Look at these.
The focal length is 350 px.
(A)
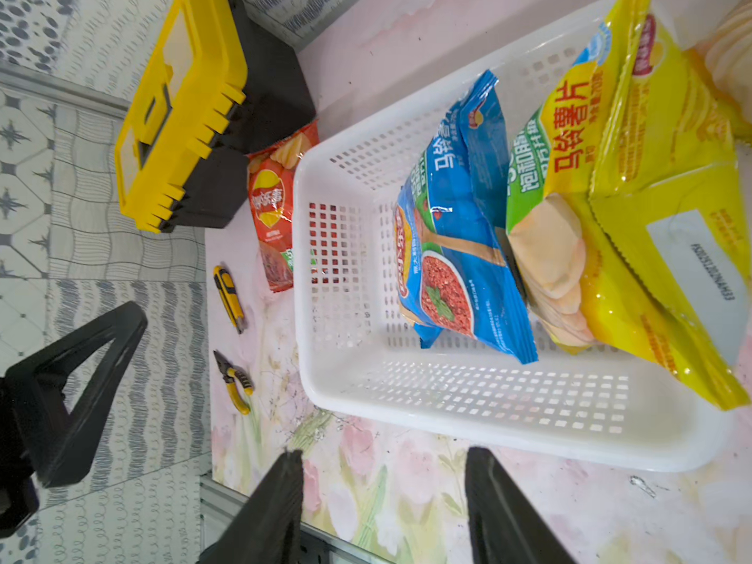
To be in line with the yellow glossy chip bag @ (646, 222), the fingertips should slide 0.119 m to the right.
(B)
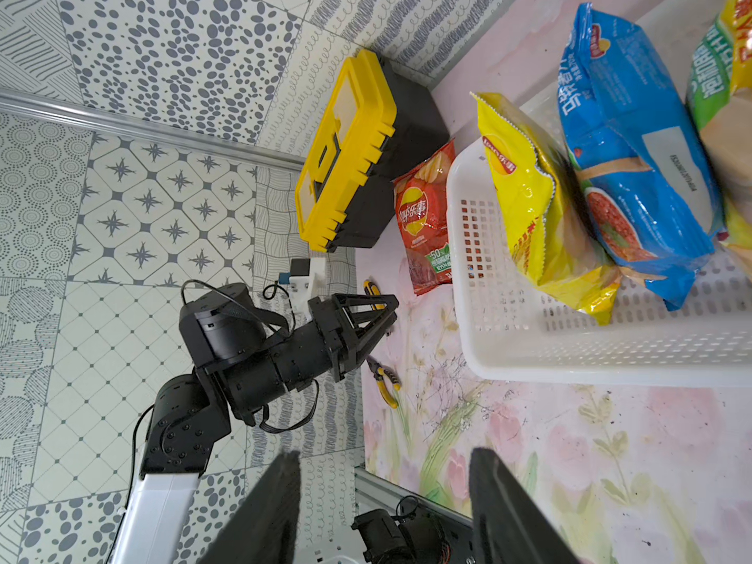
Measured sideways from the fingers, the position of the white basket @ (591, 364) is 0.185 m to the right.
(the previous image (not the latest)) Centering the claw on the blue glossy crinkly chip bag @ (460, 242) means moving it 0.045 m to the right and 0.007 m up.
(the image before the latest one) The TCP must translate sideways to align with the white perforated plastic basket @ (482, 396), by 0.084 m to the right.
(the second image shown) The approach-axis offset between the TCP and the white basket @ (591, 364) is 0.183 m.
